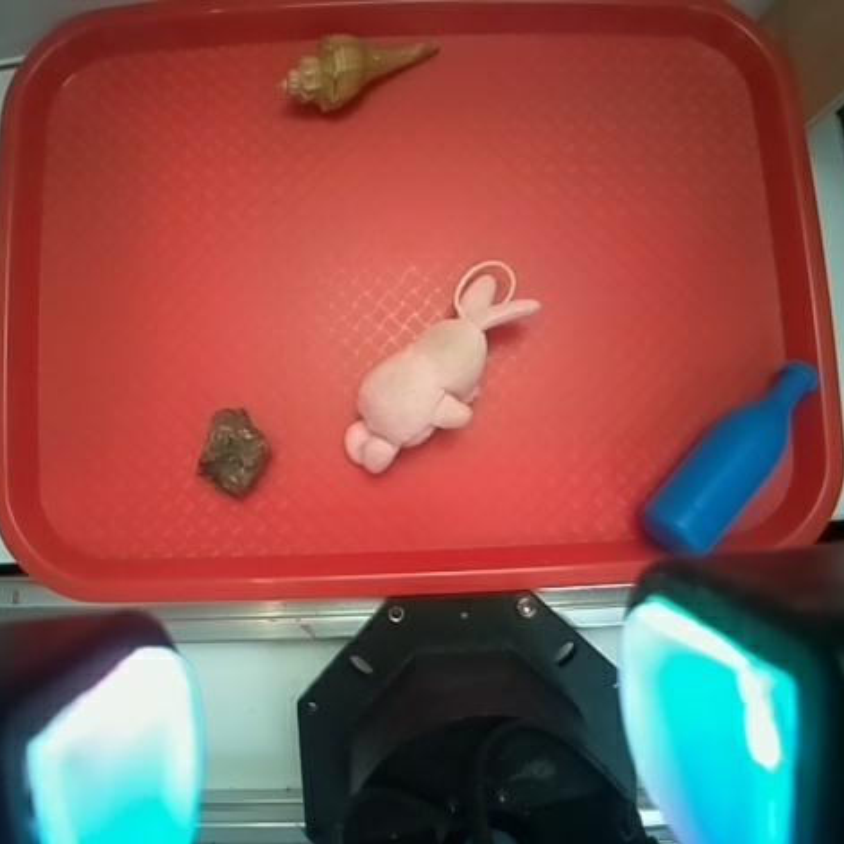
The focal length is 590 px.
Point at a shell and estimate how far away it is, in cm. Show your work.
Position in the image: (348, 68)
Edge pixels: (340, 36), (368, 84)
Span in pixels = √((368 - 340)² + (84 - 36)²) = 56 px
Actual span ≈ 2.5 cm
Distance from the camera = focal length · actual span / span in pixels = 590 · 2.5 / 56 = 26.3 cm
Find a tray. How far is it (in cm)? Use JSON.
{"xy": [88, 269], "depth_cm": 28.8}
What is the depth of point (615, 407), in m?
0.287
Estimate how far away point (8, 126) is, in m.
0.280
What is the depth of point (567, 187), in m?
0.296
